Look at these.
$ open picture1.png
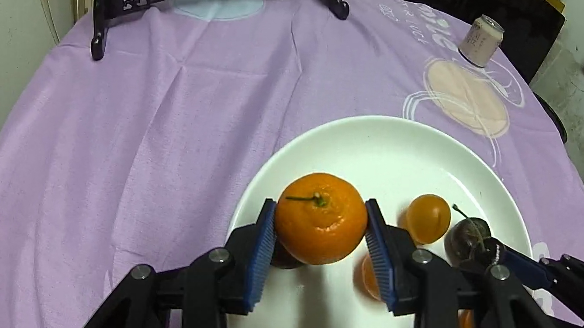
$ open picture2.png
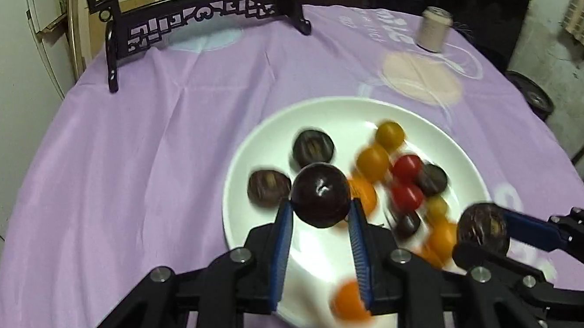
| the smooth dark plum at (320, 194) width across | 2.7 cm |
